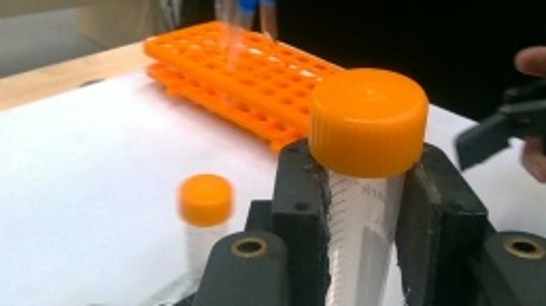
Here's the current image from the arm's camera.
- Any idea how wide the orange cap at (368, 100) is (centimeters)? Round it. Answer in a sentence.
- The orange cap at (368, 100) is approximately 2 centimeters in width.
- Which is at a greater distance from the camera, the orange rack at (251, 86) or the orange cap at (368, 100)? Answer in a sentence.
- Comparing the orange rack at (251, 86) with the orange cap at (368, 100), the object at greater depth is the orange rack.
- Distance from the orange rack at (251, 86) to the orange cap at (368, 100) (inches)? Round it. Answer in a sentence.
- The straight-line distance between the orange cap at (368, 100) and the orange rack at (251, 86) is 14 inches.
